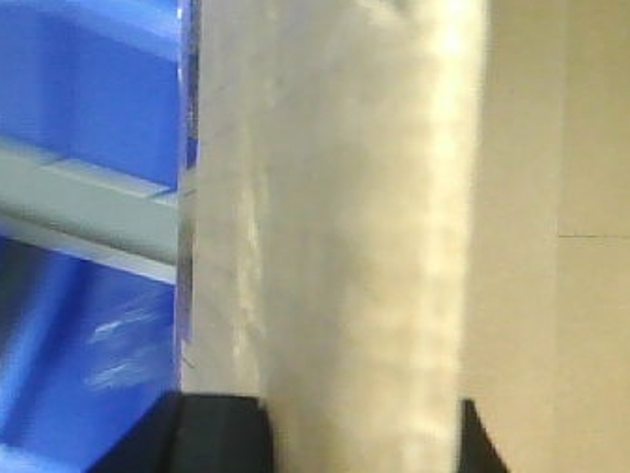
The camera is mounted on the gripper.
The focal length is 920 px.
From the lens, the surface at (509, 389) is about 31.5 cm away.
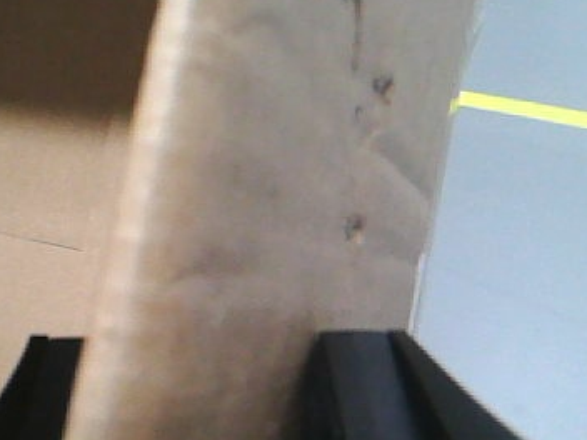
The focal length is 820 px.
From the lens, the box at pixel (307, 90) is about 10.2 cm away.
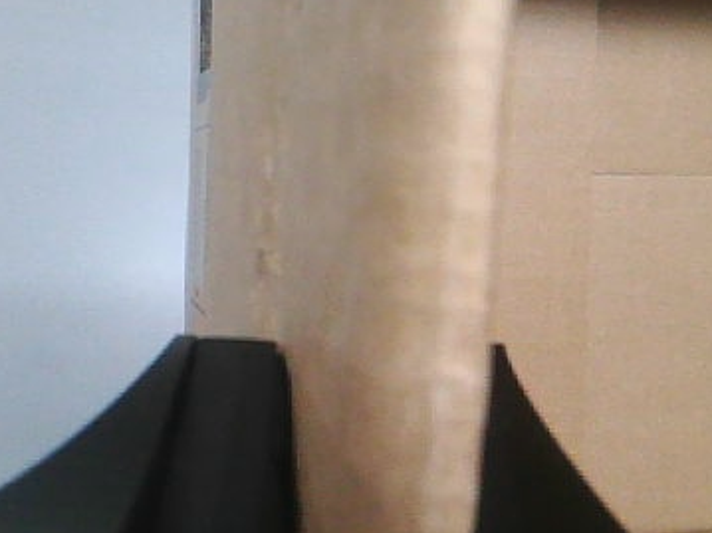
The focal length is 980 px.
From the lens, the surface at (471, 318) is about 7.6 cm away.
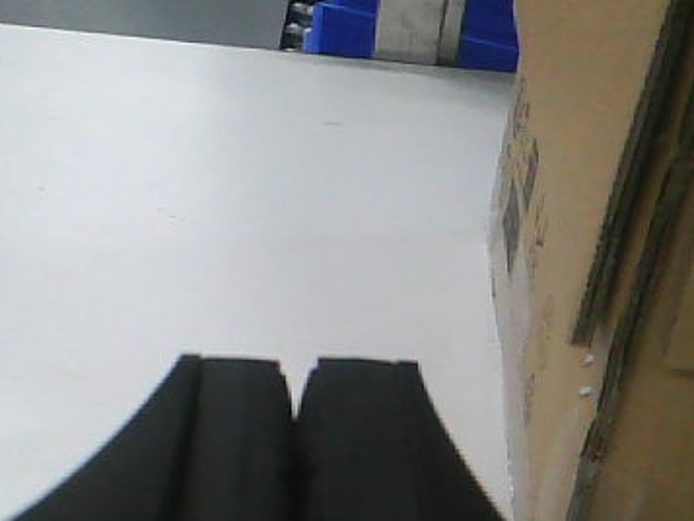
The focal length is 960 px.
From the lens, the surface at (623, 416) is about 20.8 cm away.
